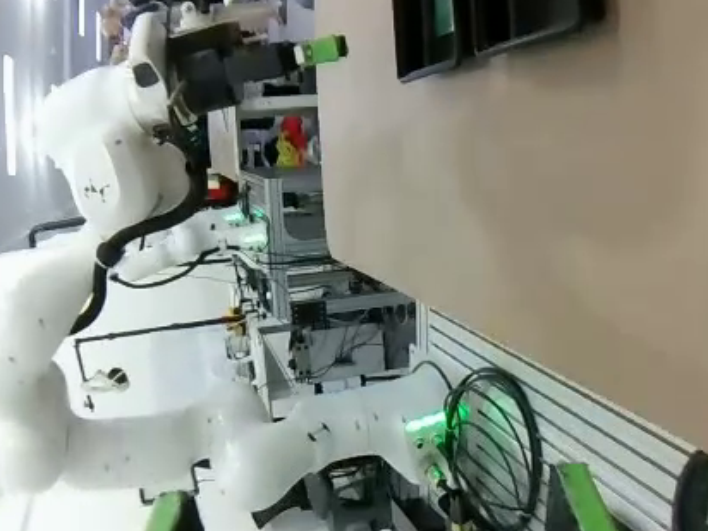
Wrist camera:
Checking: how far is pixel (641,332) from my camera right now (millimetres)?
359
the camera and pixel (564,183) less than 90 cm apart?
yep
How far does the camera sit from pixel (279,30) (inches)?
230.8
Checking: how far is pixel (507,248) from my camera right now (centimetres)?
51.4
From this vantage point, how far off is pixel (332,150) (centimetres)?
100.3
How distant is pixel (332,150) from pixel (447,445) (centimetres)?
51.1
